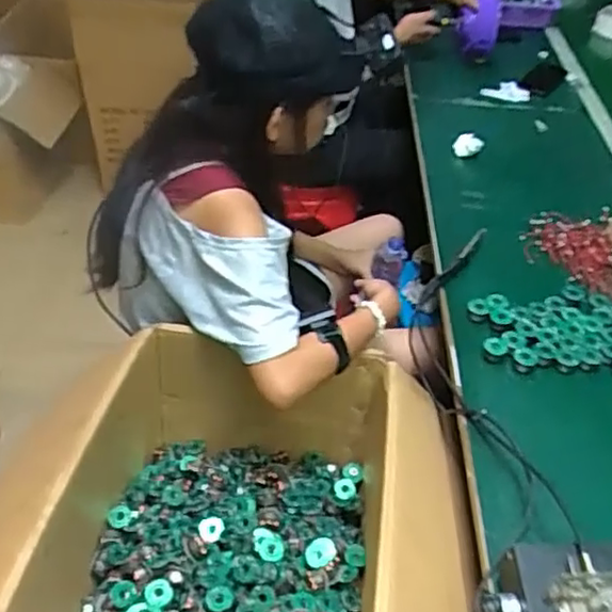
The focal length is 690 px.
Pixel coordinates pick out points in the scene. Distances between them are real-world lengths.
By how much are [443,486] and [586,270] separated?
466 mm

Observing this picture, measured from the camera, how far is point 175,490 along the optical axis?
3.470ft

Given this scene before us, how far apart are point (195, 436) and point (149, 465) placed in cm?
8.5

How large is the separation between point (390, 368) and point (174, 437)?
1.254 ft

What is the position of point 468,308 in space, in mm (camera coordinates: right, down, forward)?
(242, 4, 1022)

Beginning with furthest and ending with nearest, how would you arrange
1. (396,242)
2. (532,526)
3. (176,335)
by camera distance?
1. (396,242)
2. (176,335)
3. (532,526)

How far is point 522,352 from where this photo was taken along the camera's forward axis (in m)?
0.958

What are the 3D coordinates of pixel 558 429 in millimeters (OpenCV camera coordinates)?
(339, 166, 910)

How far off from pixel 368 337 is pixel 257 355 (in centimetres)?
18.4

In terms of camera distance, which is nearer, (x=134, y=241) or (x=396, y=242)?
(x=134, y=241)

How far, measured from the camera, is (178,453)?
115.1 cm

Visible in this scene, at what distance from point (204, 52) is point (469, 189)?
1.911 feet

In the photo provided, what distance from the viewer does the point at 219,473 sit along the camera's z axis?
110.8cm

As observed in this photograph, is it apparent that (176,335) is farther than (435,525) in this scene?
Yes

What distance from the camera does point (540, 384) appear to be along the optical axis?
948mm

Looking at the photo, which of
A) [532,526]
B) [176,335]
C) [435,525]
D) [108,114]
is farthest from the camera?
[108,114]

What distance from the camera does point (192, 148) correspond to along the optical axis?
3.214 ft

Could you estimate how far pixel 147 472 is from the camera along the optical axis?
43.50 inches

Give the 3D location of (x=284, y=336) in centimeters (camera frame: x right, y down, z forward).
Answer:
(-3.0, 4.2, 95.7)

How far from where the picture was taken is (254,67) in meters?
0.917

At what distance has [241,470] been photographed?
1.115 m

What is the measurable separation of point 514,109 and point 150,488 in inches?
46.30

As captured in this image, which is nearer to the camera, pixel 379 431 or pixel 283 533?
pixel 283 533
